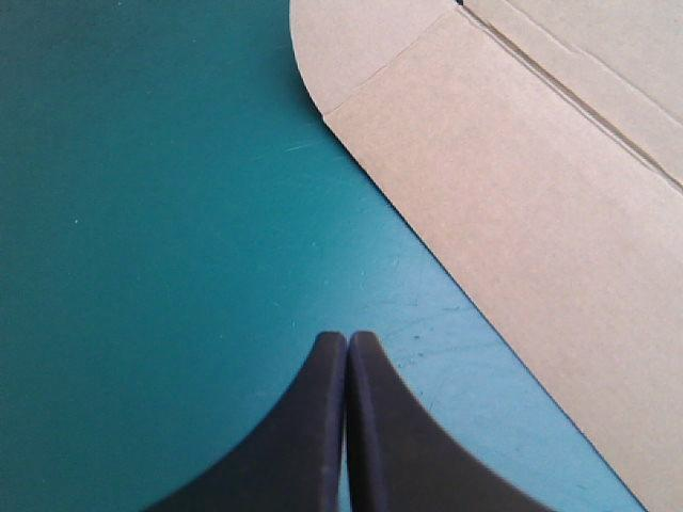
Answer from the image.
Would you say the spot at pixel 28,18 sits under 18 cm away from the camera? Write 1 for yes and 0 for no.
Answer:
0
Say the depth of the spot at pixel 90,139. Report lengths in cm. A rough figure will do.
Answer:
32 cm.
If I'm looking through this camera, how far away is the spot at pixel 359,430 (cm)? A rough figure will do.
Answer:
9 cm.
Tell me the distance from the camera to the spot at pixel 305,377. Report lengths in cm. A rough figure will do.
Answer:
10 cm.
which one closer to camera, the spot at pixel 575,266 or the spot at pixel 335,31?
Answer:
The spot at pixel 575,266.
